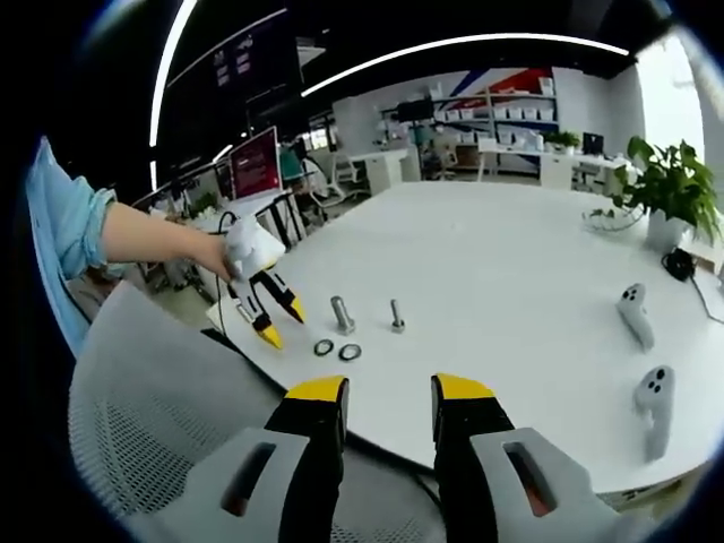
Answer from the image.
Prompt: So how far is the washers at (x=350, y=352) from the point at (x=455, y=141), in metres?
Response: approximately 6.254m

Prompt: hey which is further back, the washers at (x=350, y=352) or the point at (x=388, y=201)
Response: the point at (x=388, y=201)

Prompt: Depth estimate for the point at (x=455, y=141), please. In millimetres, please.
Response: approximately 5221mm

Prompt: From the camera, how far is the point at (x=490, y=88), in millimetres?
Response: approximately 4119mm

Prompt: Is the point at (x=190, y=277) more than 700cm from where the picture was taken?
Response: no

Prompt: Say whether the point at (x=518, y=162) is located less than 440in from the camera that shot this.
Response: yes

